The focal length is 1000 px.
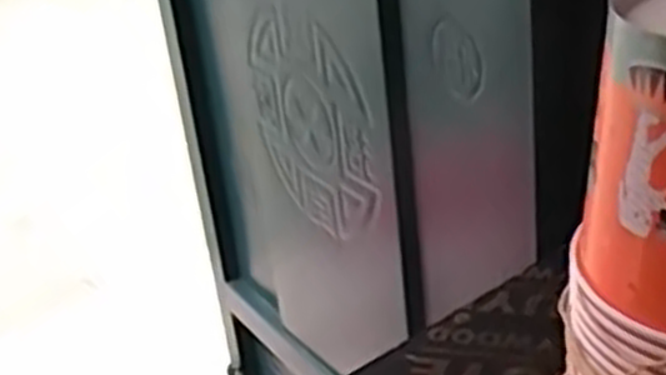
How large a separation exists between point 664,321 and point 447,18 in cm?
42.0

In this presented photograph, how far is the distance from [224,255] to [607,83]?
1.017 meters

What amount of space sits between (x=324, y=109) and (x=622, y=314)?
1.932ft

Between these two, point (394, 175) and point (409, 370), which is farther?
point (394, 175)

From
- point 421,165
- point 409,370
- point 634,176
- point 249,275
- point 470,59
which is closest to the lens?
point 634,176

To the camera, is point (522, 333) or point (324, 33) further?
point (324, 33)

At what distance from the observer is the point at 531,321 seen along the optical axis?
2.097 ft

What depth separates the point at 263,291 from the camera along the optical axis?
1.408 meters

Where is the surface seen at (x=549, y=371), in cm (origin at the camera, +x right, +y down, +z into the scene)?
(12.9, 11.0, 58.9)

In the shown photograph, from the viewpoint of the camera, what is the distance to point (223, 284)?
1.463 meters

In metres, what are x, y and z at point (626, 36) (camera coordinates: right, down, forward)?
(0.130, -0.067, 0.440)

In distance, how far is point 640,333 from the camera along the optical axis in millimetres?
450

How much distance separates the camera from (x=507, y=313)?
651 millimetres

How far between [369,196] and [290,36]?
7.32 inches

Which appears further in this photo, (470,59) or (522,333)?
(470,59)

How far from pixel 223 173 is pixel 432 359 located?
2.739ft

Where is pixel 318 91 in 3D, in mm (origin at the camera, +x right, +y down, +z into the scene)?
(-15, -96, 1015)

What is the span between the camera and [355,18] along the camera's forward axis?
0.880 meters

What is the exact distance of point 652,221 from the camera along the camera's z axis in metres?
0.435

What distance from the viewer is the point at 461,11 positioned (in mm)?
793

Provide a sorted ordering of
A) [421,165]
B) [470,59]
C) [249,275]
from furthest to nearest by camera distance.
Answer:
[249,275]
[421,165]
[470,59]

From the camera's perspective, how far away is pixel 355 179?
992mm

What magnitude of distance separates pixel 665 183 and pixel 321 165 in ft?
2.112
